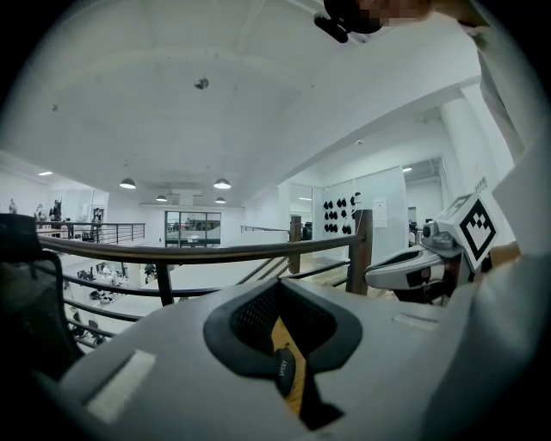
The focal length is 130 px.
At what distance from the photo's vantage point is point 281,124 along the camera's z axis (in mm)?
2591

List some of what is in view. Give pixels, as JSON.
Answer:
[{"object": "case", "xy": [284, 371]}]

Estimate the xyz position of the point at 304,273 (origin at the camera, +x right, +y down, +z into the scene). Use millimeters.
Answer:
(190, 379, 834)

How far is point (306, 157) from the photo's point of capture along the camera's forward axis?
1932 mm

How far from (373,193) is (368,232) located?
2199 mm

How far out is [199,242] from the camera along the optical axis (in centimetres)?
510.2

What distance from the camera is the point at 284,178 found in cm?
279.0

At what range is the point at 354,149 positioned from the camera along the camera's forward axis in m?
2.880

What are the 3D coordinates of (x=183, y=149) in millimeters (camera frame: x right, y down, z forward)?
(-2619, -1941, 2971)

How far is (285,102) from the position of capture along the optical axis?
2085 millimetres

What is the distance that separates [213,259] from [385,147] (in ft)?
12.142

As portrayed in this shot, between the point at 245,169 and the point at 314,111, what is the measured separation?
3269 millimetres

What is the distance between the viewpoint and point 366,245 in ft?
3.782

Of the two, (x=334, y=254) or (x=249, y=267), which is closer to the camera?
(x=249, y=267)

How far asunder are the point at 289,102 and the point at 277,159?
123.2cm

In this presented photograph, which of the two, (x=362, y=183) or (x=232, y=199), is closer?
(x=362, y=183)

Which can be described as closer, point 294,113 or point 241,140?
point 294,113

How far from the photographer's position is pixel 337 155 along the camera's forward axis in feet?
10.746
